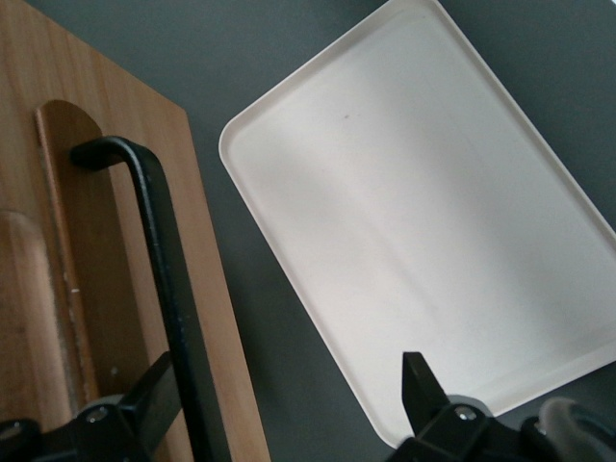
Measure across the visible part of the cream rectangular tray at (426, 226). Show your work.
Real span ≈ 39.5 cm
Edge pixels: (331, 46), (532, 398)
Span in pixels = √((532 - 331)² + (398 - 46)²) = 405 px
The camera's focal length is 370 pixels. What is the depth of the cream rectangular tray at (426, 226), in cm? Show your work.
Depth = focal length × real span / span in pixels = 370 × 39.5 / 405 = 36.1 cm
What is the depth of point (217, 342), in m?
0.211
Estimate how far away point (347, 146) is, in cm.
38.4
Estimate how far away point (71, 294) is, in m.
0.121
